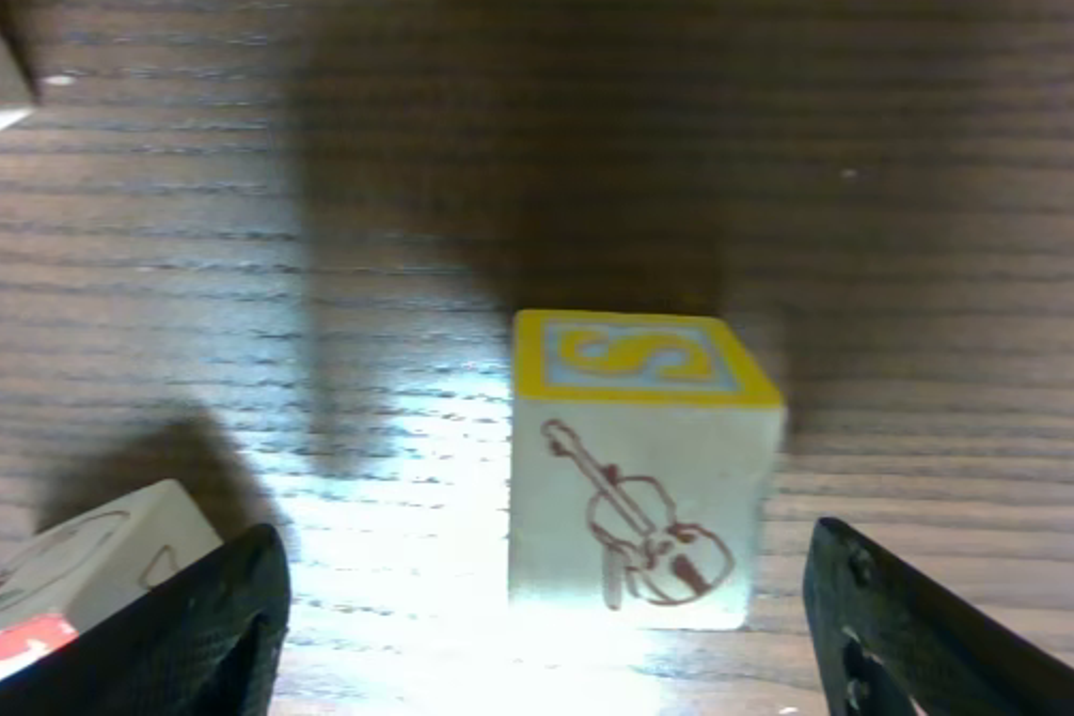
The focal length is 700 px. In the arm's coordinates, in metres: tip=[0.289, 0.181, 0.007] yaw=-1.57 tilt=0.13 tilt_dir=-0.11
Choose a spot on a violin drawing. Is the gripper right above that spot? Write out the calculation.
Violin drawing: at (665, 558)
Going straight down, the gripper lands at: (532, 583)
Gap right in the picture ≈ 0.015 m
Gap up in the picture ≈ 0.012 m
Picture right, in the arm's axes = (cos(yaw), sin(yaw)) = (cos(-1.57), sin(-1.57)) = (0.001, -1.000)
Picture up, in the arm's axes = (-sin(yaw), cos(yaw)) = (1.000, 0.001)
Move = gap right × picture right + gap up × picture up = 0.015 × (0.001, -1.000) + 0.012 × (1.000, 0.001) = (0.012, -0.015) m
New position = tip + move = (0.289, 0.181) + (0.012, -0.015) = (0.301, 0.166) m
Distance to move = √(0.012² + (-0.015)²) = 0.019 m
Lined up (within 0.02 m)? 0.019 < 0.02, so yes
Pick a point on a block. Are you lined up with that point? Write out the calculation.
Block: at (648, 409)
Going straight down, the gripper lands at: (532, 583)
Gap right in the picture ≈ 0.012 m
Gap up in the picture ≈ 0.031 m
Picture right, in the arm's axes = (cos(yaw), sin(yaw)) = (cos(-1.57), sin(-1.57)) = (0.001, -1.000)
Picture up, in the arm's axes = (-sin(yaw), cos(yaw)) = (1.000, 0.001)
Move = gap right × picture right + gap up × picture up = 0.012 × (0.001, -1.000) + 0.031 × (1.000, 0.001) = (0.031, -0.012) m
New position = tip + move = (0.289, 0.181) + (0.031, -0.012) = (0.320, 0.169) m
Distance to move = √(0.031² + (-0.012)²) = 0.033 m
Lined up (within 0.02 m)? 0.033 ≥ 0.02, so no
